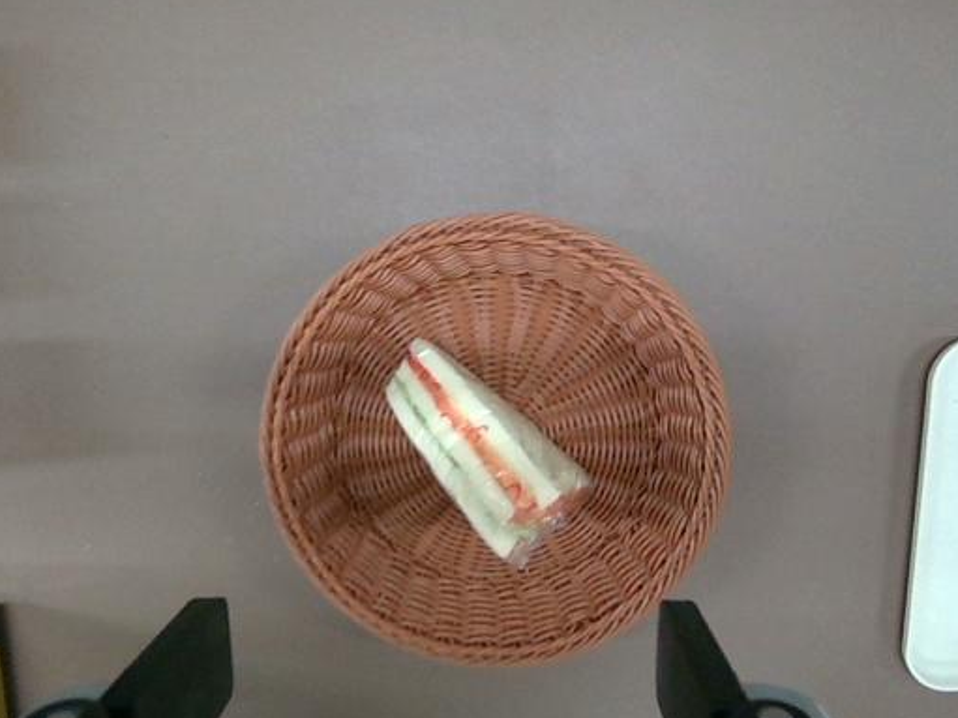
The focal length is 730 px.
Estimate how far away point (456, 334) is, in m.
0.479
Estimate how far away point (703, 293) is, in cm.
49.0
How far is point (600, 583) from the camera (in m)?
0.494
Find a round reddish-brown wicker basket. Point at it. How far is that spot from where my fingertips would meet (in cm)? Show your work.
Where the fingertips would meet: pixel (449, 610), depth ≈ 16.3 cm
Round reddish-brown wicker basket: pixel (542, 306), depth ≈ 47.6 cm
Ahead = object depth − fingertip depth = 47.6 − 16.3 = 31.3 cm
Right of the fingertips ≈ 3.8 cm
Down from the fingertips ≈ -9.9 cm
Straight-line distance = √(ahead² + right² + down²) = √(31.3² + 3.8² + (-9.9)²) = 33.0 cm
